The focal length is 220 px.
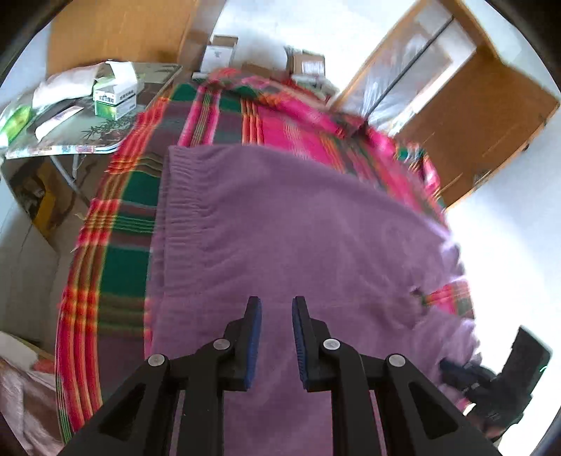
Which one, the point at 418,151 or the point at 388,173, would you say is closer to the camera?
the point at 388,173

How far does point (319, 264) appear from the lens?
18.8 centimetres

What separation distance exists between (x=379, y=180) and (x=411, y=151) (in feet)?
0.817

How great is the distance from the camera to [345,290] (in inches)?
7.36

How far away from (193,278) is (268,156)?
14.6 cm

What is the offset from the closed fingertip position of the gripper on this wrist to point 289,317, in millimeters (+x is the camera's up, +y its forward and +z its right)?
(-18, 24, 9)

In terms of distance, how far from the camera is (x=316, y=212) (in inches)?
8.74

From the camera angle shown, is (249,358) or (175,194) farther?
(175,194)

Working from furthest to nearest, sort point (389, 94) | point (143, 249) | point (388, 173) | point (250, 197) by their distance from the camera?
point (389, 94)
point (388, 173)
point (250, 197)
point (143, 249)

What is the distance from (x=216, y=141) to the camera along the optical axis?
0.757 feet

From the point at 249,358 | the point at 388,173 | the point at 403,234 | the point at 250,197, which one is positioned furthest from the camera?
the point at 388,173

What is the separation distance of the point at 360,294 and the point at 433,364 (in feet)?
0.595

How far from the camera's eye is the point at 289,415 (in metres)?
0.116

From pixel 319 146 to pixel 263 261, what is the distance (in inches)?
10.12

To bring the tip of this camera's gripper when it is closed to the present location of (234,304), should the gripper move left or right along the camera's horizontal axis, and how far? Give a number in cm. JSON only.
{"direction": "left", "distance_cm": 2.9}

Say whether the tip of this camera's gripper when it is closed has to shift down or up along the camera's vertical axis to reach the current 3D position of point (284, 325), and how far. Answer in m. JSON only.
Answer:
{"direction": "down", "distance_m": 0.023}

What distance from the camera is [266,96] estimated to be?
0.996 ft

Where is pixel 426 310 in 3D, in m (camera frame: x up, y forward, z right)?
(-0.087, 0.235, 0.203)

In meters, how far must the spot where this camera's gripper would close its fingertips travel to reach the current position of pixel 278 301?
0.026

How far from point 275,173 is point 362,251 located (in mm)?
126

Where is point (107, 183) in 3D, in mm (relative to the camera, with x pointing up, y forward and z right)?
(60, 149, -161)

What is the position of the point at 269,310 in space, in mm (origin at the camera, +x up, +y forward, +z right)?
(-46, 150, -6)

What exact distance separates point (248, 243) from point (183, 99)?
0.250 meters

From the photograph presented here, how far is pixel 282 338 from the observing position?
14.4cm

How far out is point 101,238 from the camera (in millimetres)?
129

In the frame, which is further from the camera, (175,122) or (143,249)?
(175,122)

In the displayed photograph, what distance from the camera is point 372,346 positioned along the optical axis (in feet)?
0.559
